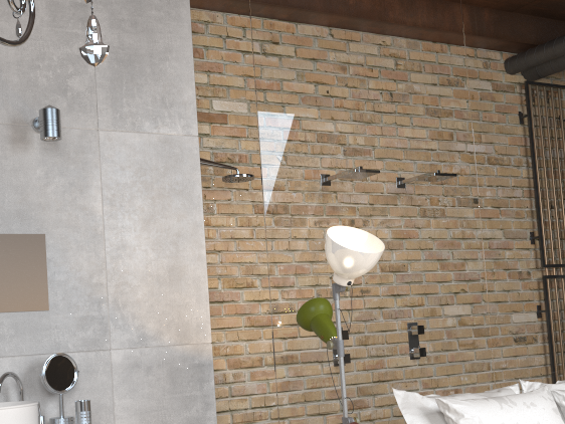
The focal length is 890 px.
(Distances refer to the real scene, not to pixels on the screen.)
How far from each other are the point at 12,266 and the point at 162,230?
2.70 feet

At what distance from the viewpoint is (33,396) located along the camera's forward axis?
4189mm

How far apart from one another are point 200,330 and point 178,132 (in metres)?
1.07

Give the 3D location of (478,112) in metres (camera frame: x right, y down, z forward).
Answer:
(1.11, -0.56, 5.16)

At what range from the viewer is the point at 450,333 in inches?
189

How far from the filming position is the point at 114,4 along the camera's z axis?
4.76m

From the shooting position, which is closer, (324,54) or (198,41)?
(324,54)

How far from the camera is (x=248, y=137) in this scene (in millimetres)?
5575

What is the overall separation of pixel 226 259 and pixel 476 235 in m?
1.46

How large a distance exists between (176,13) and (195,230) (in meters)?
1.20

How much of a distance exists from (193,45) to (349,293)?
1939 millimetres

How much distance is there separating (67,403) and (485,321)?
7.53ft

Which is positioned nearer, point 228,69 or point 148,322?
point 148,322

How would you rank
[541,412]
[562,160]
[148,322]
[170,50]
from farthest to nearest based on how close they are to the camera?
[562,160]
[170,50]
[148,322]
[541,412]

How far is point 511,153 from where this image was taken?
5.26 metres

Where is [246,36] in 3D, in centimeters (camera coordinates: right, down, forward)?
(-23, -110, 568)

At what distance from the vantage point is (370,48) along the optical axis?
481 cm

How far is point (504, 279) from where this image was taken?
5072 mm

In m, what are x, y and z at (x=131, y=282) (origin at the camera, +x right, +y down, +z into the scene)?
(-0.78, 0.36, 4.55)

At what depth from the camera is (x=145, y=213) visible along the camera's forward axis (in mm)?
4656

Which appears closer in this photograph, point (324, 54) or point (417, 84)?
point (324, 54)

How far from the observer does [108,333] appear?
444cm

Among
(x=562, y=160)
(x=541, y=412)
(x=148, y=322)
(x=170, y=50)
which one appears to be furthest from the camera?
(x=562, y=160)
